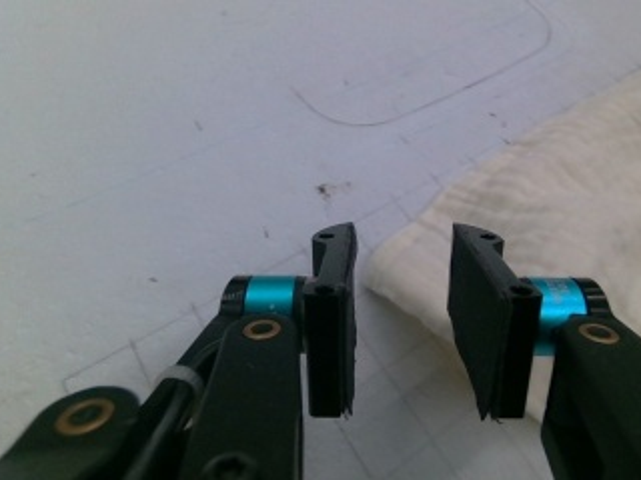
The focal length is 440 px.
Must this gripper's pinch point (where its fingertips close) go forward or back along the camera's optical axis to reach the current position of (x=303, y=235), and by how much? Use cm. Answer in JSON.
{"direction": "forward", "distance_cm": 4.2}

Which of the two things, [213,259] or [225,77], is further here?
[225,77]

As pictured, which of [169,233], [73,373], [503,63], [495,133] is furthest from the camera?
[503,63]

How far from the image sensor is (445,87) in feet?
0.63

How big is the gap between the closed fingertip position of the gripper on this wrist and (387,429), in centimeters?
4.9

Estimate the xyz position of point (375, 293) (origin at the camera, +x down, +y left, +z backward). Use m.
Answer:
(0.017, -0.018, -0.141)

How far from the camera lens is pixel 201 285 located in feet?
0.47

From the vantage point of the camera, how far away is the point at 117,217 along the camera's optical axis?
0.16 meters

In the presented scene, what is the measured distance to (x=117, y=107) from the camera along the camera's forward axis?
181 millimetres

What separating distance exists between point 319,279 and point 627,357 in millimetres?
50

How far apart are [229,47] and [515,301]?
17.8 cm

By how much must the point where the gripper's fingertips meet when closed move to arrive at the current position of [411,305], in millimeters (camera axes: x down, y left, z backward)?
(13, -8, -22)

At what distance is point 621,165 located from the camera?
0.524ft

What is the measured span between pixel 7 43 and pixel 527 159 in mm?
221

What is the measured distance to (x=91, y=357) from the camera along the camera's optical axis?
0.13 meters

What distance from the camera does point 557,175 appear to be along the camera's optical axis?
154 millimetres

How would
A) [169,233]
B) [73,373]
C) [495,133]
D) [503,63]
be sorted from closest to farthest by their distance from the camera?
1. [73,373]
2. [169,233]
3. [495,133]
4. [503,63]

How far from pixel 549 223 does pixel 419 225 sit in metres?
0.04

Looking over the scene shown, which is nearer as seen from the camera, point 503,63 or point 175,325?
point 175,325

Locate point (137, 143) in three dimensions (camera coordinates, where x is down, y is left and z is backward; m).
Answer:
(-0.037, 0.069, -0.172)

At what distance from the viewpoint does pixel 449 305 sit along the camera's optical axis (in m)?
0.10

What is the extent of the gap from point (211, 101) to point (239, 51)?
3.3cm

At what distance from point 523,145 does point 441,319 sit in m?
0.09

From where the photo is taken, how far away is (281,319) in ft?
0.24

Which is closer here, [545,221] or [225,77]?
[545,221]

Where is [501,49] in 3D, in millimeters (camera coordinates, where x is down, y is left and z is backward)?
(-95, -89, -206)

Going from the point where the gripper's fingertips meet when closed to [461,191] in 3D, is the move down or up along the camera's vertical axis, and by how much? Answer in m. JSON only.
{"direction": "up", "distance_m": 0.026}
